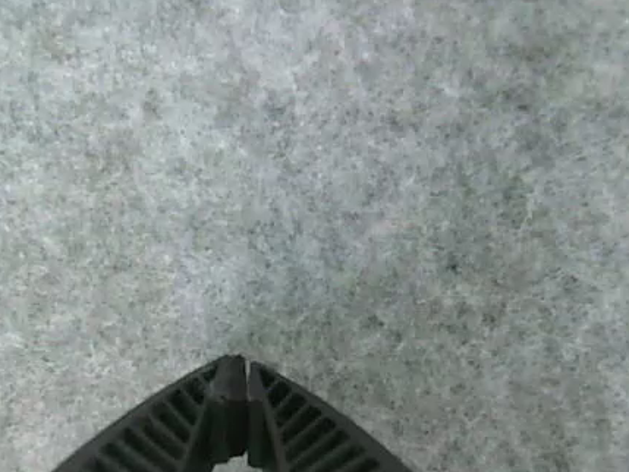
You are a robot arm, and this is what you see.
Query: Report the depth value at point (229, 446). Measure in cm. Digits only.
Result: 11.3
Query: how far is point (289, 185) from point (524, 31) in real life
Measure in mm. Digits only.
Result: 59
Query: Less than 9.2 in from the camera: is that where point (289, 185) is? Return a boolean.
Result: true
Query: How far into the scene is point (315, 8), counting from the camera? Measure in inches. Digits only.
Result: 5.7
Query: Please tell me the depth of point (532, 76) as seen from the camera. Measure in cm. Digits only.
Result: 14.3
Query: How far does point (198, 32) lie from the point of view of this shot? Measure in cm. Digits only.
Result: 14.5
